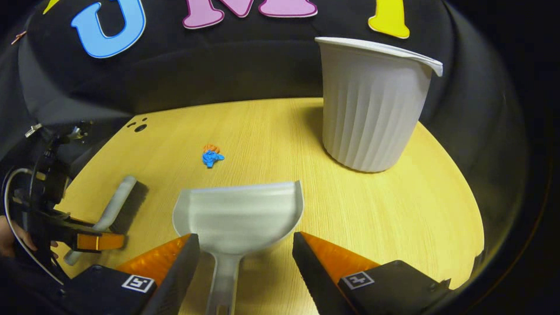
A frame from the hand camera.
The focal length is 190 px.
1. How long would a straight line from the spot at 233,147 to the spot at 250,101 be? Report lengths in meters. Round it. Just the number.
0.28
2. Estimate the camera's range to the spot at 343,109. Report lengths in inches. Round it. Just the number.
11
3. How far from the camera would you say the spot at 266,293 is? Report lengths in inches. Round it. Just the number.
7
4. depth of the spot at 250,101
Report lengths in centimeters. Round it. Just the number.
62
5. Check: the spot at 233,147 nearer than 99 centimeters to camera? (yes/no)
Yes.
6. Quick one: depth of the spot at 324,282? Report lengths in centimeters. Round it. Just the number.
8
